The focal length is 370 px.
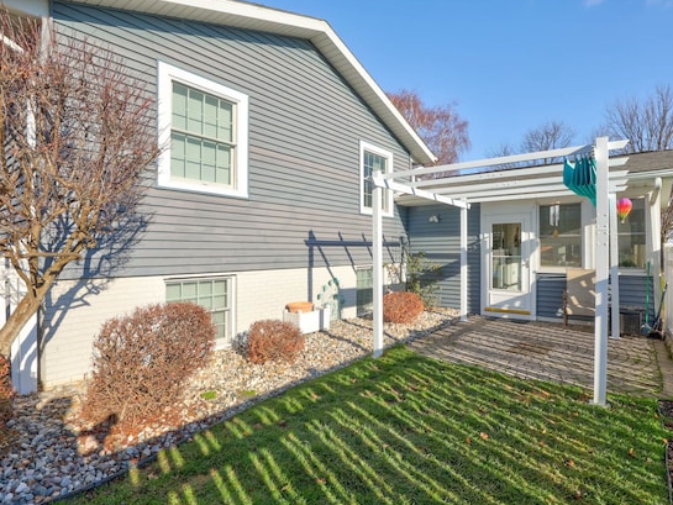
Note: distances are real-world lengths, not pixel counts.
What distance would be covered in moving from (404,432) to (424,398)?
842mm

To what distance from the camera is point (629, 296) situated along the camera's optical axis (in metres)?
7.34

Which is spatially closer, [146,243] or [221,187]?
[146,243]

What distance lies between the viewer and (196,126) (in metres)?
5.78

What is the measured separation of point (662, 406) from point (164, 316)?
5.18m

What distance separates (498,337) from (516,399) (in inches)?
117

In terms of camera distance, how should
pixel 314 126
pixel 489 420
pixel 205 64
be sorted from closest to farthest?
pixel 489 420 < pixel 205 64 < pixel 314 126

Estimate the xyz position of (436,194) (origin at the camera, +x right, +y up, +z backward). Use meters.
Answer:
(2.10, 1.21, -7.68)

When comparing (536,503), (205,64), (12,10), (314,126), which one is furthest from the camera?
(314,126)

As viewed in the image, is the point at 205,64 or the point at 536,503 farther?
the point at 205,64

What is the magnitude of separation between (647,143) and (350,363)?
2132 cm

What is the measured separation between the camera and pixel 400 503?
241 centimetres

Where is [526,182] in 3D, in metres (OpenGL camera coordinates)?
(3.17, 1.17, -6.09)

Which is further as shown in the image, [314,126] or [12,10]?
[314,126]

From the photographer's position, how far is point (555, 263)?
820 centimetres

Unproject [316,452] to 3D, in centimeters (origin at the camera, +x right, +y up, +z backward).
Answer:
(-16, -163, -303)

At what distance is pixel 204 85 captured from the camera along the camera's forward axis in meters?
5.80

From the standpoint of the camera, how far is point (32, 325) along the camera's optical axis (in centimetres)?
430

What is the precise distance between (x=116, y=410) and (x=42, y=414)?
3.17 ft

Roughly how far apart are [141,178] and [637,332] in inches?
340

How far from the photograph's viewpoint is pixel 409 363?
5.31m

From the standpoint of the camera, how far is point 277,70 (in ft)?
23.2

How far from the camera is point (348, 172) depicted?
8842mm
